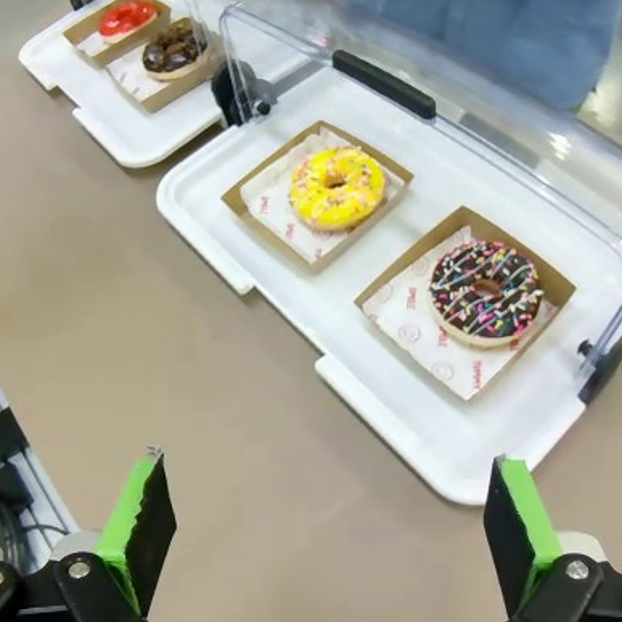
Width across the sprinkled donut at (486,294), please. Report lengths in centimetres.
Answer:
9.2 centimetres
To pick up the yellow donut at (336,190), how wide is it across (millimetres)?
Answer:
91 millimetres
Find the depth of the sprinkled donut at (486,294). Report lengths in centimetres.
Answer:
45.5 centimetres
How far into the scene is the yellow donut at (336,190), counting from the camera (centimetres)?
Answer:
54.1 centimetres
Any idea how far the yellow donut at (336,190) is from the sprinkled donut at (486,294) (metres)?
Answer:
0.176 metres
